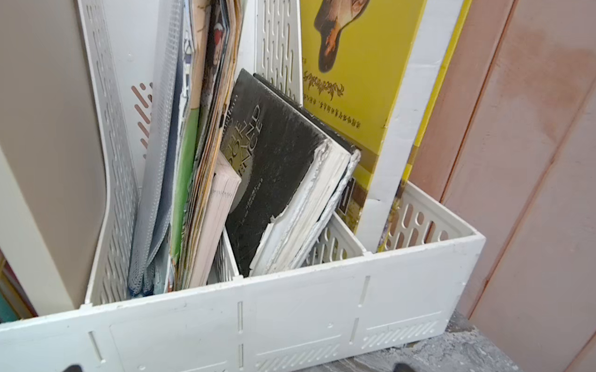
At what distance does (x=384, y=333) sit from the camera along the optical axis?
0.775 ft

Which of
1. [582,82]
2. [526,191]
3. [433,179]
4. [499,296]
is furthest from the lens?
[433,179]

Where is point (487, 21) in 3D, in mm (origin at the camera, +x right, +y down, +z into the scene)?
(137, -114, 274)

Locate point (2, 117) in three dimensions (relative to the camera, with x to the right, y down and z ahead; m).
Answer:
(-0.114, -0.025, 0.103)

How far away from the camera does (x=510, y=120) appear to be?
0.267 meters

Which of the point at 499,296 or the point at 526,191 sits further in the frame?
the point at 499,296

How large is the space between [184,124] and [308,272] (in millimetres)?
102

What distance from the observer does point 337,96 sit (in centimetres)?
27.4

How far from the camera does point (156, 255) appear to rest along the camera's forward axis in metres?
0.258

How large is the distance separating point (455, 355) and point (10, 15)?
33.2 centimetres

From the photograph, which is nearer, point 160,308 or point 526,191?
point 160,308

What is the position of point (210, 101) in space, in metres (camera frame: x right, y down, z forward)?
(-0.047, -0.041, 0.160)

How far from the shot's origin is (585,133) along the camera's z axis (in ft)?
0.760

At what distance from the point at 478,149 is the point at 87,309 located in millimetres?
302

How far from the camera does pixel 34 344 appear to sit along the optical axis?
0.439 ft

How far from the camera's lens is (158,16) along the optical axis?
11.77 inches

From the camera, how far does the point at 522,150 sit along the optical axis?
0.261 m

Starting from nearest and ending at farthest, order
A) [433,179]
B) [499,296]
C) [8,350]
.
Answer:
[8,350] < [499,296] < [433,179]

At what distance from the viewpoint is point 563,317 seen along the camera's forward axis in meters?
0.249

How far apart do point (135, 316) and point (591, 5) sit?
309mm

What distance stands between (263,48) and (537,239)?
288 mm

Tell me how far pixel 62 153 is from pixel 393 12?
0.211 meters
